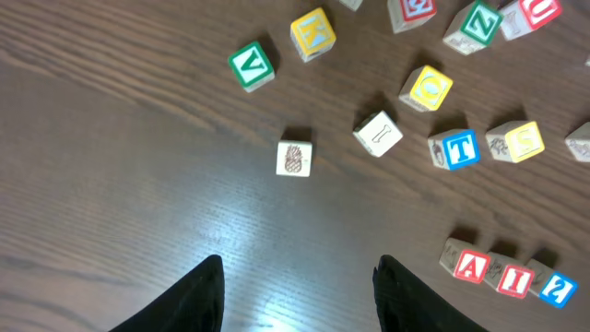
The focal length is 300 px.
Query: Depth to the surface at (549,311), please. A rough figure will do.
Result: Roughly 0.33 metres.
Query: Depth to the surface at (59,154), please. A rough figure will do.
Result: Roughly 0.29 metres.
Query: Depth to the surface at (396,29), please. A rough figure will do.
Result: Roughly 0.28 metres.
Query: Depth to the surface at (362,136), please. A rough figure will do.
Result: Roughly 0.27 metres.
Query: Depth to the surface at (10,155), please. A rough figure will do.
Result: Roughly 0.29 metres.
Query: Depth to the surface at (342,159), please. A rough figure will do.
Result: Roughly 0.30 metres.
